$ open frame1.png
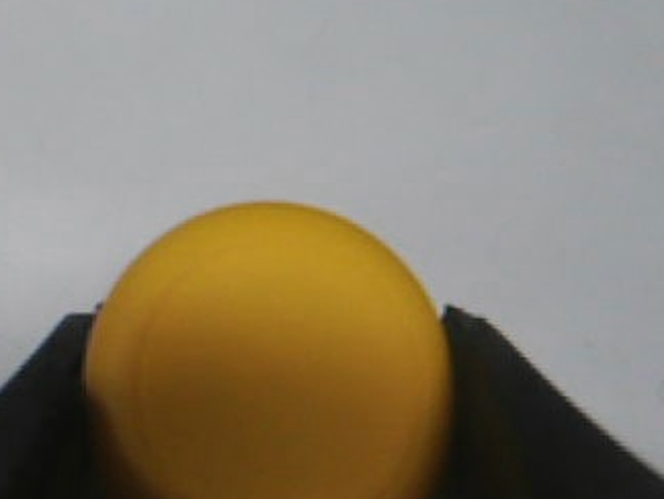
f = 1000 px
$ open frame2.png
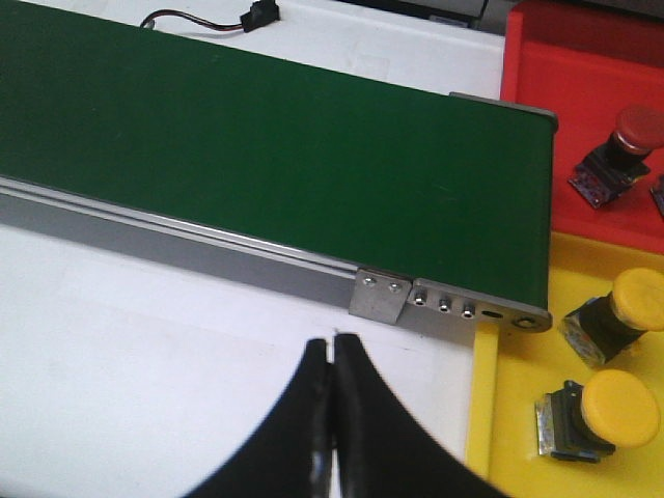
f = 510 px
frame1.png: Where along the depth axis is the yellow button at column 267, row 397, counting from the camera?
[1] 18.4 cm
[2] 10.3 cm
2
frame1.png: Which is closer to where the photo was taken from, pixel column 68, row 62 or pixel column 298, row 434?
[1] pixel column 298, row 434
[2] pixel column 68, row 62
1
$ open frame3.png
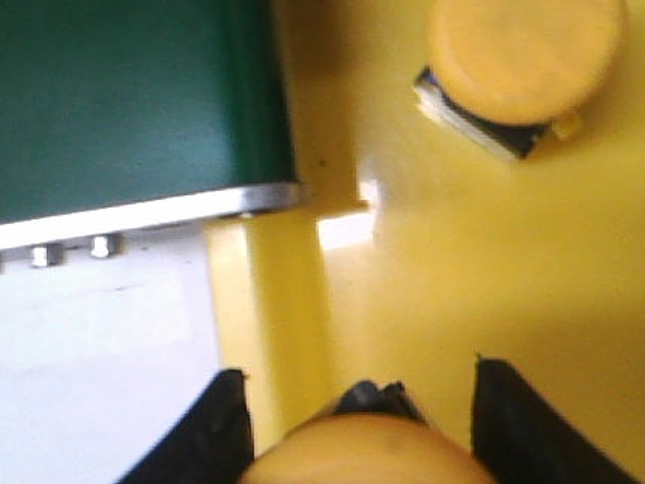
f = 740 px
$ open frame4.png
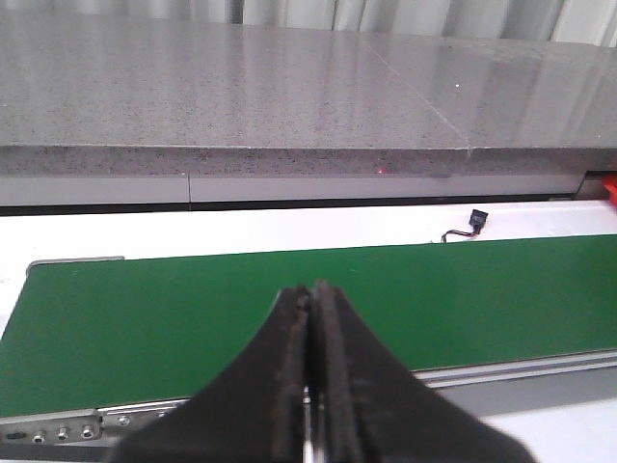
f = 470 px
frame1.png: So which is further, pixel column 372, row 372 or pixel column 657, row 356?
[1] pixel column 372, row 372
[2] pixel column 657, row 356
2
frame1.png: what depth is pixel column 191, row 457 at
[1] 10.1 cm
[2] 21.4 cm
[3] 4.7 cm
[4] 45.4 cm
1
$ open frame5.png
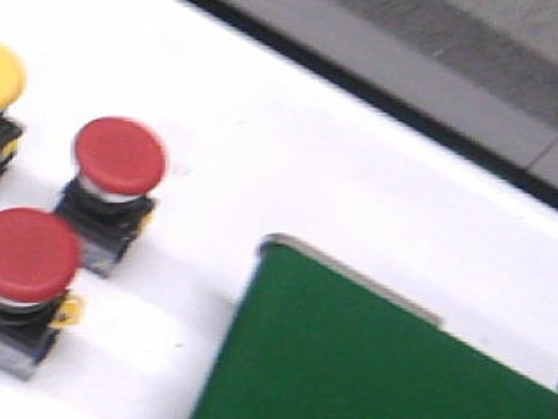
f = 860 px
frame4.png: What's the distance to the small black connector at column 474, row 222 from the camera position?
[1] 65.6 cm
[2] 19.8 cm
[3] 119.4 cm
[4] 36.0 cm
1
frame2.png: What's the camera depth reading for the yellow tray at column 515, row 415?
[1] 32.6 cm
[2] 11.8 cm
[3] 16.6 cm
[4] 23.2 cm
1
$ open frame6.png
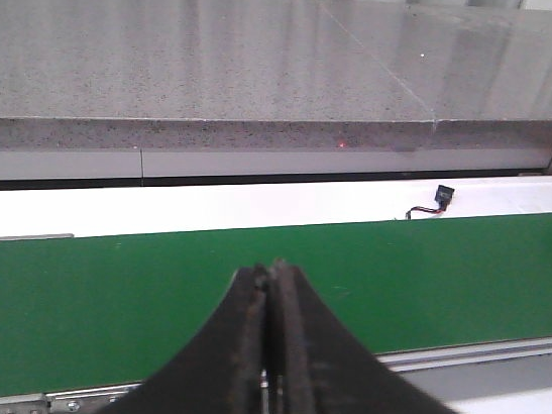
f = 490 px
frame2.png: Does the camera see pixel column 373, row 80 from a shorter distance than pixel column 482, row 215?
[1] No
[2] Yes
1
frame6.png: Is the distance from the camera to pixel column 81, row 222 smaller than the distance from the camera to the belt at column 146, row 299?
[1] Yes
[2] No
2
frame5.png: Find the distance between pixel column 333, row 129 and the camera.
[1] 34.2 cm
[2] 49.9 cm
2
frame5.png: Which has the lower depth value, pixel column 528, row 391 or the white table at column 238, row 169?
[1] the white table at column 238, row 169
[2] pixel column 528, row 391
2
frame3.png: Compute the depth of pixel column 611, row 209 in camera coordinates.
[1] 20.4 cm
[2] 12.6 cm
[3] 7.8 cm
1
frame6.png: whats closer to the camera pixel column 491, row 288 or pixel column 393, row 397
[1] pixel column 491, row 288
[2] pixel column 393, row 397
2
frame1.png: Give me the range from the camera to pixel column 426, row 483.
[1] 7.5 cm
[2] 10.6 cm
2
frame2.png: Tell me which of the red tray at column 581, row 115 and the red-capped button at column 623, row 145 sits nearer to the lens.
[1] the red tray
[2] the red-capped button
2
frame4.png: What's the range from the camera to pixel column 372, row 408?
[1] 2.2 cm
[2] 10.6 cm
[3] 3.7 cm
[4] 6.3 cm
4
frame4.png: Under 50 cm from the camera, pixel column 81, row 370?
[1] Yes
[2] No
1
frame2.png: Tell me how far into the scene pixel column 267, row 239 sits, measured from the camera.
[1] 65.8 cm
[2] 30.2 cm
2
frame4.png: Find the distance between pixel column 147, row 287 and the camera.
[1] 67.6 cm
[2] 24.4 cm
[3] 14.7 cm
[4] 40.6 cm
4
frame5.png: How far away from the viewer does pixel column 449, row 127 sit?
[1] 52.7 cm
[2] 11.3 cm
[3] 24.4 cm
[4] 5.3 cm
1
